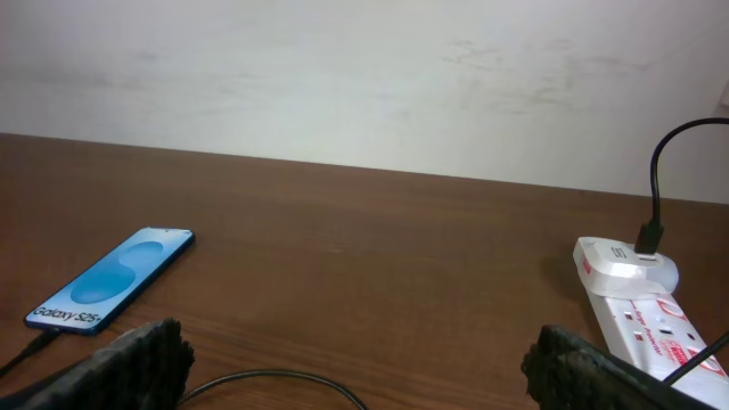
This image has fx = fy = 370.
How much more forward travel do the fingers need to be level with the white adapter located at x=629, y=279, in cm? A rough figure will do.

19 centimeters

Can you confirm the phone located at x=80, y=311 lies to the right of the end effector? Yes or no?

No

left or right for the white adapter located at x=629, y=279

Right

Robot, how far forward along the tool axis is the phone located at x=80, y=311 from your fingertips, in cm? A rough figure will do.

19 centimeters

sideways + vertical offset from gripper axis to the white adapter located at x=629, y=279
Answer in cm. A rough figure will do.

23 centimeters to the right, then 12 centimeters down

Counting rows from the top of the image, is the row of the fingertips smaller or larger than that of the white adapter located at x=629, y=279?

Larger

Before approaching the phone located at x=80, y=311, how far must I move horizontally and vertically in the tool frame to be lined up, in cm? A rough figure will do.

26 centimeters to the left, then 16 centimeters down

